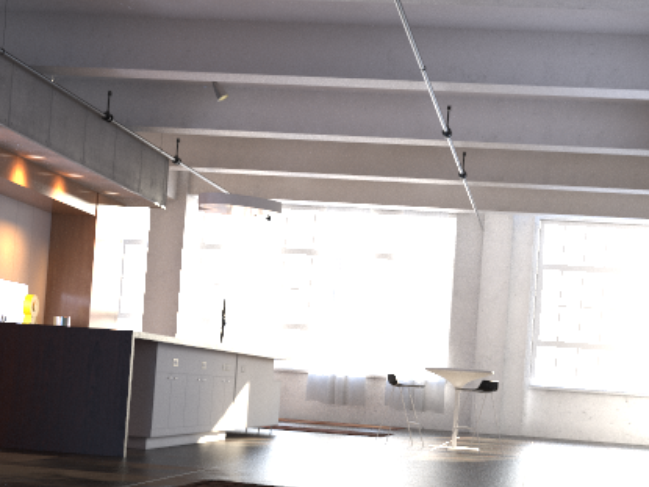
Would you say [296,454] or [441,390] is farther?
[441,390]

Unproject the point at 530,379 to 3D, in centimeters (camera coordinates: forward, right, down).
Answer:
(2381, 358, 236)

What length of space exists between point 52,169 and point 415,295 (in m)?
10.3

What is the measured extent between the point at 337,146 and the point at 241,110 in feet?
9.73

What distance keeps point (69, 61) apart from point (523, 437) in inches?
470

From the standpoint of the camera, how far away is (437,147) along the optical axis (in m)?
18.6

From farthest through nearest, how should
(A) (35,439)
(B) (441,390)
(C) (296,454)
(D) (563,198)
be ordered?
1. (B) (441,390)
2. (D) (563,198)
3. (C) (296,454)
4. (A) (35,439)

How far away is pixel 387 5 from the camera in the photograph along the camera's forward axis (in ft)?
40.1

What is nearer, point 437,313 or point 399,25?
point 399,25

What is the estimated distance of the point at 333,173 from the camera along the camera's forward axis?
18742 millimetres

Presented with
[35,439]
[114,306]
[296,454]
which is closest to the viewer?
[35,439]

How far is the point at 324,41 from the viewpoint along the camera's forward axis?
13.0 metres

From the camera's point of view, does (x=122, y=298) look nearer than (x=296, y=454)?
No

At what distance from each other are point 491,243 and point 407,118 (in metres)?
8.41

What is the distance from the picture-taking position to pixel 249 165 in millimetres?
18944

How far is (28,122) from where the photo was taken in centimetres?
1296

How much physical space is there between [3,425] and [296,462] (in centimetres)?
234

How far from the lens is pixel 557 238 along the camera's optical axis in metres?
24.0

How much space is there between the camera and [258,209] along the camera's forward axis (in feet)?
53.9

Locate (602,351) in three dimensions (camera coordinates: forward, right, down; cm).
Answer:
(2368, 480, 186)

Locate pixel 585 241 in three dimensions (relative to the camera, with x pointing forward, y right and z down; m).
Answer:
(23.94, 4.52, -0.02)

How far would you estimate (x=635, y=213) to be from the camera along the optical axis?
20866 mm

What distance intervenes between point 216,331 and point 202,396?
8867mm
